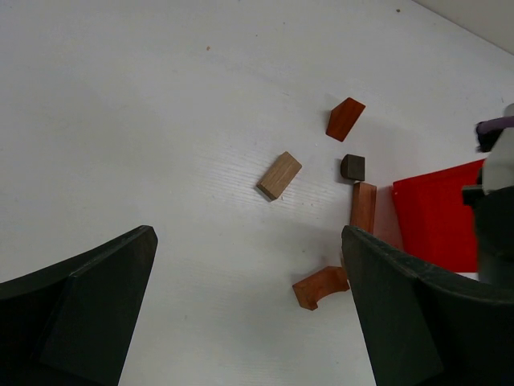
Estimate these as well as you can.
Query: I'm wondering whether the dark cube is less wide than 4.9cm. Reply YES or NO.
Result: YES
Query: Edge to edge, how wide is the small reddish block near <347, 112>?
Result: about 4cm
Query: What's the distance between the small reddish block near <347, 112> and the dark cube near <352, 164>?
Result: about 7cm
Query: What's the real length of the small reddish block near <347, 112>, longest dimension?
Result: about 6cm
